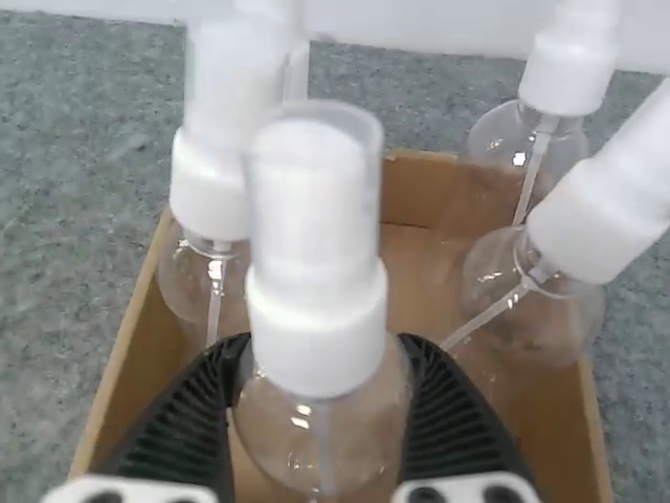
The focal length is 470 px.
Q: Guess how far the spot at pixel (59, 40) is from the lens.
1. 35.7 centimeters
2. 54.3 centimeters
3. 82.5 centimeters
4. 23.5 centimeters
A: 1. 35.7 centimeters
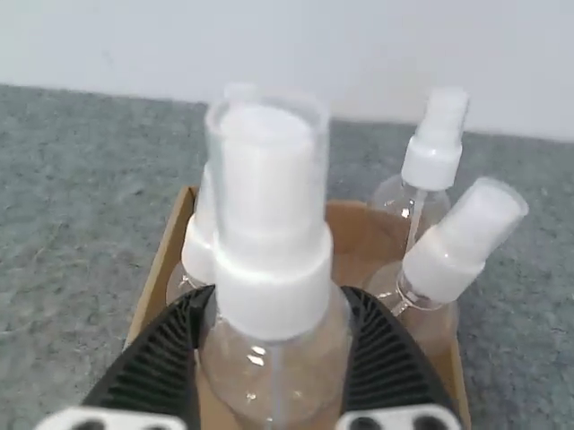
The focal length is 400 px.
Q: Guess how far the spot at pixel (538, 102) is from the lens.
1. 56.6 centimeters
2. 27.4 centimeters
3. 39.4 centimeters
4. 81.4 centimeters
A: 3. 39.4 centimeters
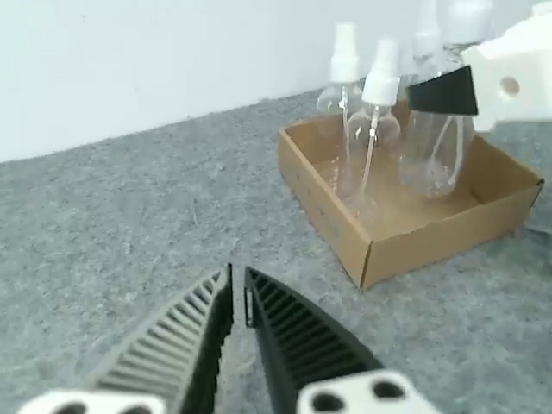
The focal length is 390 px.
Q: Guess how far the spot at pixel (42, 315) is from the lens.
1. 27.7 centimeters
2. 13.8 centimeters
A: 1. 27.7 centimeters
